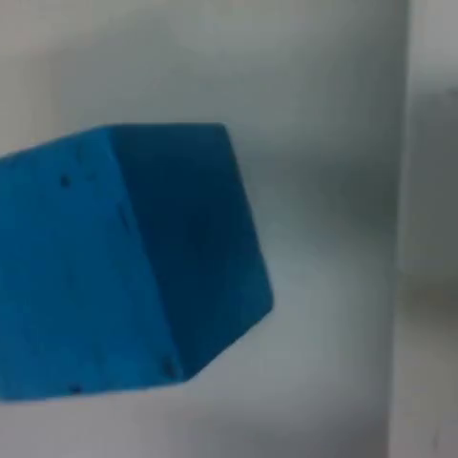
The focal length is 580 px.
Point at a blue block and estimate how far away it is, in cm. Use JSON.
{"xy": [125, 274], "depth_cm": 10.5}
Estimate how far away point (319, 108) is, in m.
0.147
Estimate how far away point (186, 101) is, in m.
0.161
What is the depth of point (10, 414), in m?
0.213
